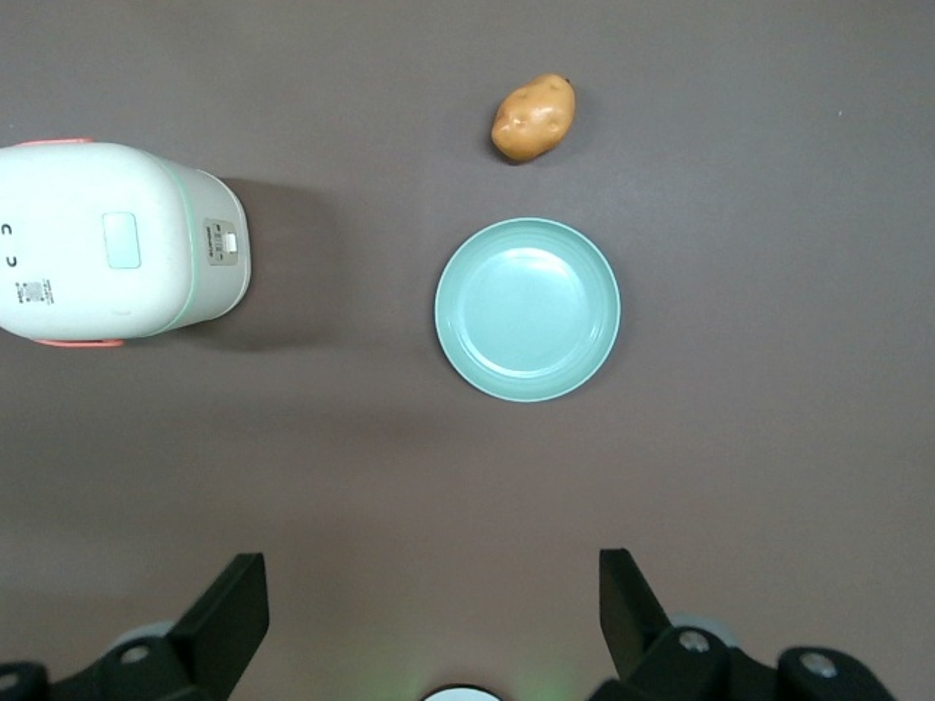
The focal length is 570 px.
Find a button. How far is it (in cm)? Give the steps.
Location: (121, 241)
Endpoints: (117, 212), (125, 267)
Span in the image = sqrt((125 - 117)^2 + (267 - 212)^2) = 56 px
Actual span: about 4.4 cm
Distance = focal length * actual span / span in the image = 570 * 4.4 / 56 = 44.8 cm
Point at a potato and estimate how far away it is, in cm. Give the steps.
Location: (533, 117)
Endpoints: (501, 151), (568, 84)
Span in the image = sqrt((568 - 501)^2 + (151 - 84)^2) = 95 px
Actual span: about 9.0 cm
Distance = focal length * actual span / span in the image = 570 * 9.0 / 95 = 54.0 cm
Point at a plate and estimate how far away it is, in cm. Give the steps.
Location: (528, 298)
Endpoints: (436, 309), (620, 309)
Span in the image = 620 - 436 = 184 px
Actual span: about 19.6 cm
Distance = focal length * actual span / span in the image = 570 * 19.6 / 184 = 60.7 cm
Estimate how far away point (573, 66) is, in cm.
58.3
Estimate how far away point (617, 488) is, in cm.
65.6
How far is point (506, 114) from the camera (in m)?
0.551
